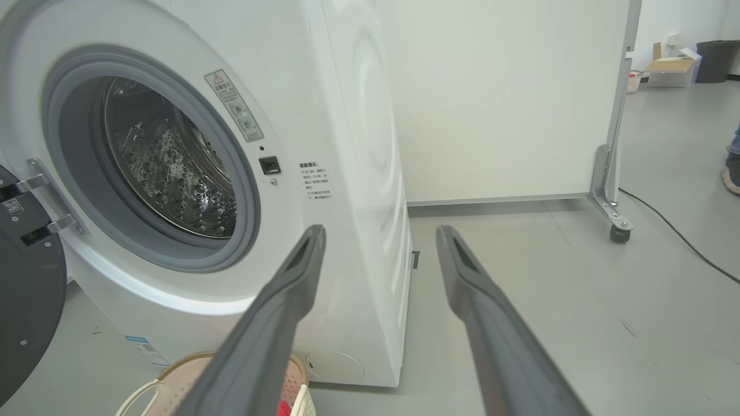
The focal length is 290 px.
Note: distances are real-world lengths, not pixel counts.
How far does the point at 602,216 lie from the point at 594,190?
0.09 metres

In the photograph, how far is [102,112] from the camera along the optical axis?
40.4cm

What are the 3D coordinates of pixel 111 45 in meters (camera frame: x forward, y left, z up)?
(0.288, 0.269, 0.192)

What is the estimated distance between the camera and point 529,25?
2.205ft

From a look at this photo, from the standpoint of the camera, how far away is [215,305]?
47.5 cm

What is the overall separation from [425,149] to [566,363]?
0.65 meters

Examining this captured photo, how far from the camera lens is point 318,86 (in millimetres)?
265

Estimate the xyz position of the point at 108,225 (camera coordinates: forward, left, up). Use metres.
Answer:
(0.440, 0.408, 0.003)

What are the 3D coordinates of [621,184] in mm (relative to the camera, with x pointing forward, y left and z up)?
(998, -931, 155)

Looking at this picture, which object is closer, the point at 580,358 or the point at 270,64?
the point at 270,64

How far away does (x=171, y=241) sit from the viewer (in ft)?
1.61

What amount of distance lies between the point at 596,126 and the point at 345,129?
2.675 ft

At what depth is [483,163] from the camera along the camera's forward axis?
871 millimetres

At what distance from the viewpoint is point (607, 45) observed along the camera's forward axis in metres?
0.66

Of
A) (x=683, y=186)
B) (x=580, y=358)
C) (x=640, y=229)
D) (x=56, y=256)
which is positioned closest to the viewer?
(x=56, y=256)

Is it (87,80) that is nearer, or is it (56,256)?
(87,80)

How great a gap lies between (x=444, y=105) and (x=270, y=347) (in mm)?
871

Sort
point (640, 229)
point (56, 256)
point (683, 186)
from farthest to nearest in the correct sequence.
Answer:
point (683, 186) > point (640, 229) > point (56, 256)

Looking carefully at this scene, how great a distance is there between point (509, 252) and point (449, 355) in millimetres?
378

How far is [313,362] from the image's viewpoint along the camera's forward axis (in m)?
0.50

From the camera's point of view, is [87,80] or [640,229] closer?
[87,80]

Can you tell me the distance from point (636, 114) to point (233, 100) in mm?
2357

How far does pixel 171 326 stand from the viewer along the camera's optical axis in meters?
0.52
